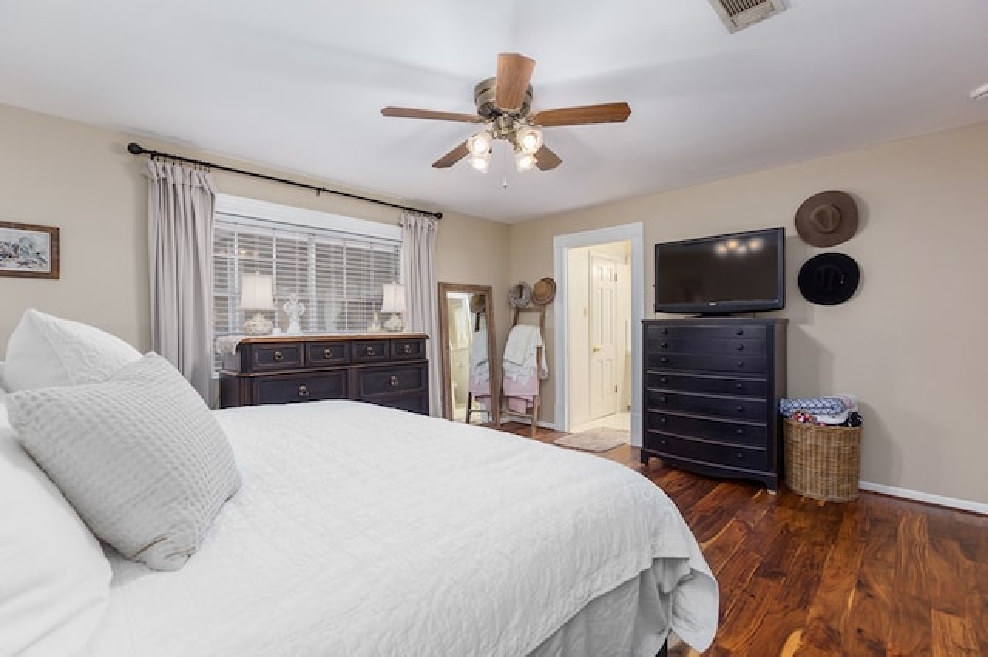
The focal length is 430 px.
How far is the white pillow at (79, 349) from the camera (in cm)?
107.4
